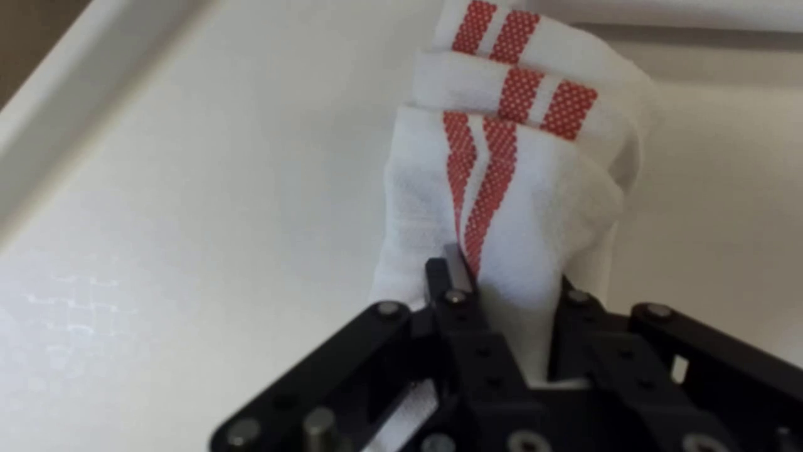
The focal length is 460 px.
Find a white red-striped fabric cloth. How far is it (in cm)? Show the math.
Location: (525, 121)
Opposite edges: (394, 132), (607, 230)
Size in pixels = sqrt((607 - 394)^2 + (230 - 132)^2) = 234 px
Physical size ≈ 7.8 cm
Distance from the camera = focal length * physical size / size in pixels = 460 * 7.8 / 234 = 15.3 cm
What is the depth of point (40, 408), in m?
0.234
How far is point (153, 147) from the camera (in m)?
0.214
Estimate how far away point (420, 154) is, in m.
0.160
